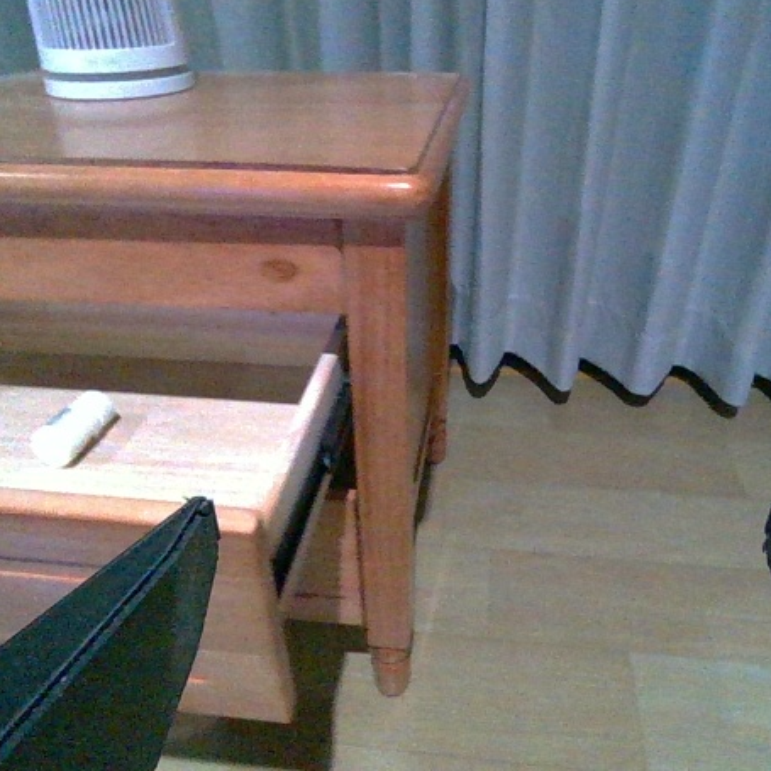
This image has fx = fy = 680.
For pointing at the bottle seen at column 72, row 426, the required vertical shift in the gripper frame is down.
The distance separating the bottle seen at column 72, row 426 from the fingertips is 42 cm.
